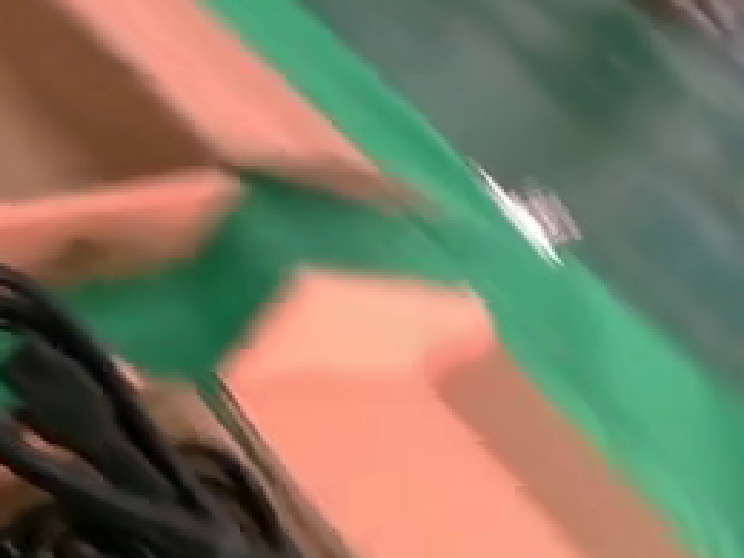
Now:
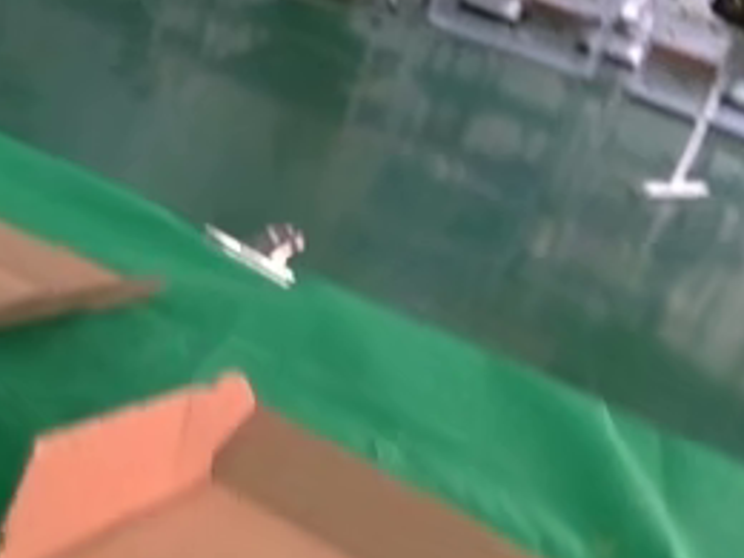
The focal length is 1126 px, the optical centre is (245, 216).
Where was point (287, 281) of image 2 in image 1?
[552, 259]
